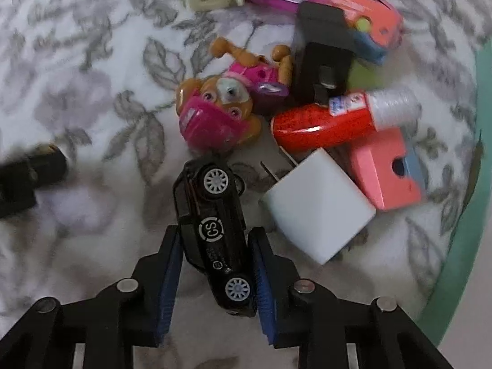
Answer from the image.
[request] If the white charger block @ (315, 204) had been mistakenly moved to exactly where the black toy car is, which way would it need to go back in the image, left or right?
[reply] right
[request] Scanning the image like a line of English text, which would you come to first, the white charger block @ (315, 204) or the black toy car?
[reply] the black toy car
